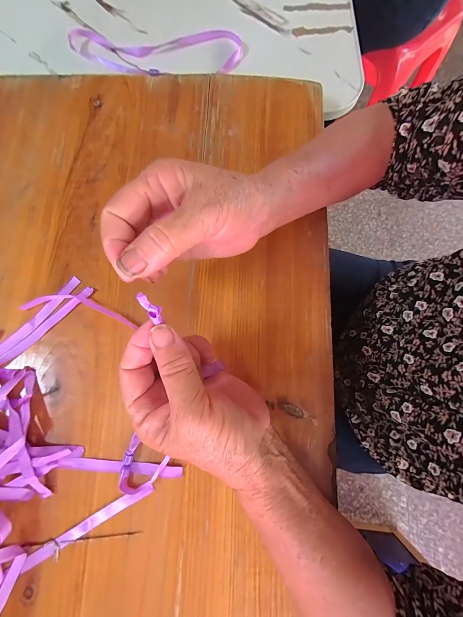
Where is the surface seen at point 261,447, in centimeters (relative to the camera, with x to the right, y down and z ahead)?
(1.9, 9.2, 16.7)

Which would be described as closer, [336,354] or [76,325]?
[76,325]

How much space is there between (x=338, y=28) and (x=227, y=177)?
45.1 centimetres

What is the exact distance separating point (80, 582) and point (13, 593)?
5.6cm

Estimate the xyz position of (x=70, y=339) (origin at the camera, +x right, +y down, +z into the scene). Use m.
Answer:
(-0.165, 0.032, 0.261)

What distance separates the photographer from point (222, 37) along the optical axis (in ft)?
1.225

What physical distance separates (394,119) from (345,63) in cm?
22.4

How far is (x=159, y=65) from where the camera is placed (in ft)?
1.236

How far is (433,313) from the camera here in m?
0.280

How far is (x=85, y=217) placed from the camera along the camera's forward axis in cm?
28.6

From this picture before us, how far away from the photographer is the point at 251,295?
26.9cm

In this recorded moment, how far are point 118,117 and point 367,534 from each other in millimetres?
1266

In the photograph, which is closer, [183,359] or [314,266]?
[183,359]

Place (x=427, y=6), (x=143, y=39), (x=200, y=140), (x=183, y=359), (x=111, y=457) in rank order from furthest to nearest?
(x=427, y=6) > (x=143, y=39) > (x=200, y=140) > (x=111, y=457) > (x=183, y=359)

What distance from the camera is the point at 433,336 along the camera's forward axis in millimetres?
271

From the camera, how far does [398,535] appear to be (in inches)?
33.42

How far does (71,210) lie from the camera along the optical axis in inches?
11.43

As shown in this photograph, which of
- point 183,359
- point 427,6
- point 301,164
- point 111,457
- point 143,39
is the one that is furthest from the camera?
point 427,6

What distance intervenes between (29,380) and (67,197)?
206 mm

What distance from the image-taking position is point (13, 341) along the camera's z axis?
0.260m

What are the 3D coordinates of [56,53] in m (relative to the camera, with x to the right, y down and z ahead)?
(-0.286, -0.415, 0.413)

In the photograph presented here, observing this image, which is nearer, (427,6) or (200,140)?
(200,140)

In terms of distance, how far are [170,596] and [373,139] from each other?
449mm
